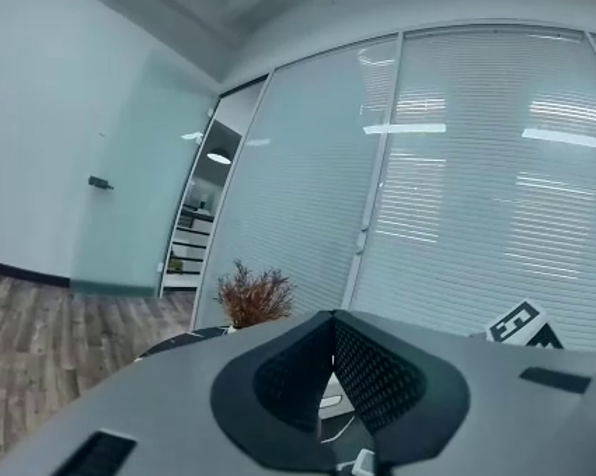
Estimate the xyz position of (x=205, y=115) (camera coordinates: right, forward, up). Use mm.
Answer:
(-1048, 2033, 1297)

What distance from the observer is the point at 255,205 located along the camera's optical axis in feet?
4.21

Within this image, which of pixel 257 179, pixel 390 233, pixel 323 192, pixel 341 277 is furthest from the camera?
pixel 257 179

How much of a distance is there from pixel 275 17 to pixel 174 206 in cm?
247.8

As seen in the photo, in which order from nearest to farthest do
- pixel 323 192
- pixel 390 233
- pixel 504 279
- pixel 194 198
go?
pixel 504 279 → pixel 390 233 → pixel 323 192 → pixel 194 198

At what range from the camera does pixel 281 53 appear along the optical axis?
57.11 inches

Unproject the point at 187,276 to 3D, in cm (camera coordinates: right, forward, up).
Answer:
(-144.6, 269.3, -51.9)

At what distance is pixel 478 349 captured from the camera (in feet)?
0.20

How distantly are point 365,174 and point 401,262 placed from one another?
409 millimetres

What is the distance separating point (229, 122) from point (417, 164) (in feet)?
7.52

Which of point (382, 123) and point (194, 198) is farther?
point (194, 198)

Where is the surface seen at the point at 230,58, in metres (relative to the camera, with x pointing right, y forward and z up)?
(-0.884, 1.988, 2.095)

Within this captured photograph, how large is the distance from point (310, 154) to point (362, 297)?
2.496 ft

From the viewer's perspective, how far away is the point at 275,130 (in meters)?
1.29

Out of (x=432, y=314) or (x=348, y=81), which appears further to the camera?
(x=348, y=81)

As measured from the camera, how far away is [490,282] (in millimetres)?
534

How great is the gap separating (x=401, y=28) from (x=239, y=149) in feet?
4.52

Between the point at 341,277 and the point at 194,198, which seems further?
the point at 194,198

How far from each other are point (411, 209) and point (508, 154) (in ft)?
1.43

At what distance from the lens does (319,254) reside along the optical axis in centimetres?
96.0

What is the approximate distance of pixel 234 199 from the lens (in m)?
1.43

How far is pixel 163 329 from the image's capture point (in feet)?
5.37

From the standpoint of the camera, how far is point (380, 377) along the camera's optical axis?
72mm
